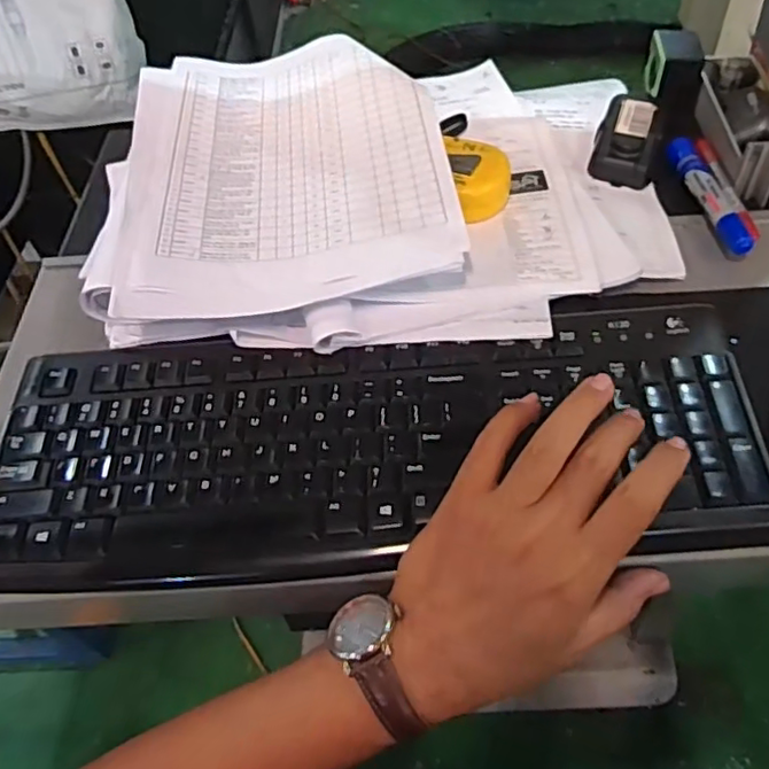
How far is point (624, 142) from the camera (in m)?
0.536
